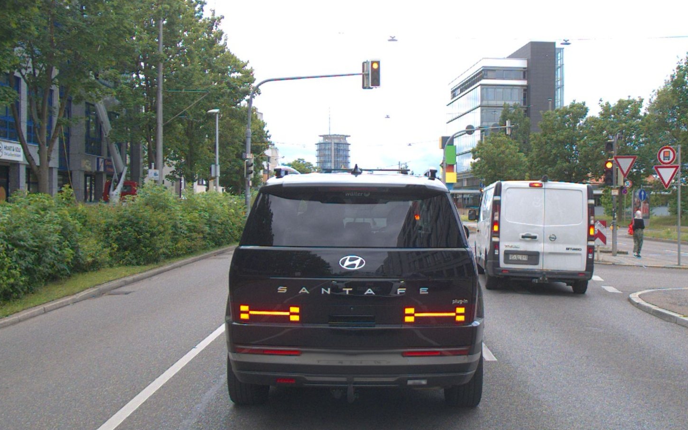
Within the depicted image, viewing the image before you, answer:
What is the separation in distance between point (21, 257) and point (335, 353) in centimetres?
880

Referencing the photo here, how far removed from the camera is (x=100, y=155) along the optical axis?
152ft

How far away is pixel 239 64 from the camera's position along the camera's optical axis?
5738 centimetres

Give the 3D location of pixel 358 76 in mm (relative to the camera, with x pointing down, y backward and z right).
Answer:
(-4884, -28127, 545)

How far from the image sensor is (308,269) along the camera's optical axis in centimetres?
494

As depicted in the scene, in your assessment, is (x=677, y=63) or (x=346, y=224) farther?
(x=677, y=63)

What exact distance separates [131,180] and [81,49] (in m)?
29.0

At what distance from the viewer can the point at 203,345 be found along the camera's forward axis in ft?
27.5

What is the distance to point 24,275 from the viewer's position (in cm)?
1237

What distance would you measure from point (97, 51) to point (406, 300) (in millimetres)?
26481

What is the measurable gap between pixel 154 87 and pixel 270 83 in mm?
16603

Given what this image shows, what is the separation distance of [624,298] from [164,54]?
34.7m

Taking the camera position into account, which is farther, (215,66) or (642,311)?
(215,66)

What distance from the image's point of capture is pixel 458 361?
4.90m

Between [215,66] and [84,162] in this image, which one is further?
[215,66]

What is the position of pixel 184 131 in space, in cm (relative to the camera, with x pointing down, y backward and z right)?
(-518, -5008, -1031)

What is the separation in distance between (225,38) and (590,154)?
29.0 meters

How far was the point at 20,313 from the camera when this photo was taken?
1116cm

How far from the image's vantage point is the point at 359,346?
4.83m

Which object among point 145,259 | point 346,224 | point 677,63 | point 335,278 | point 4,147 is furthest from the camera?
point 677,63

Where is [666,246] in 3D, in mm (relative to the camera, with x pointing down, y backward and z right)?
(1282, -32273, 13884)

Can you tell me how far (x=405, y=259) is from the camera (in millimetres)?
4823

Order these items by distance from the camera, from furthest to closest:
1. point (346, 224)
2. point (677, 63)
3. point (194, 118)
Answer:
point (677, 63)
point (194, 118)
point (346, 224)
